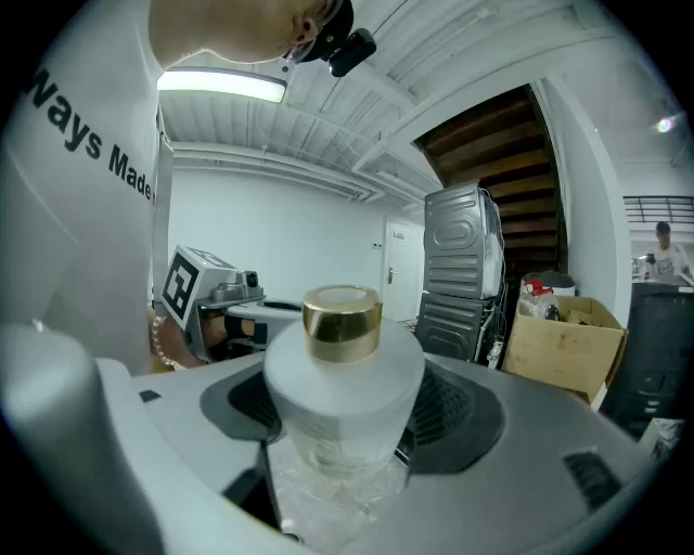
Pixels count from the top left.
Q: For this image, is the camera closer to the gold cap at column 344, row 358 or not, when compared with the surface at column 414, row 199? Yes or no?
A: yes
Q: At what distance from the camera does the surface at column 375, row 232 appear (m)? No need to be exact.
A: Depth: 2.83 m.
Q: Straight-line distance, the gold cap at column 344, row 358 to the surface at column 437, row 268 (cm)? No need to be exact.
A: That's roughly 134 cm.
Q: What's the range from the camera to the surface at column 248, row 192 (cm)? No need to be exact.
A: Looks like 181 cm.
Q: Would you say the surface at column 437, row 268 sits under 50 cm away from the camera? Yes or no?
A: no
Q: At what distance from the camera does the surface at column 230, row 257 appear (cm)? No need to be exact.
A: The surface at column 230, row 257 sits about 177 cm away.
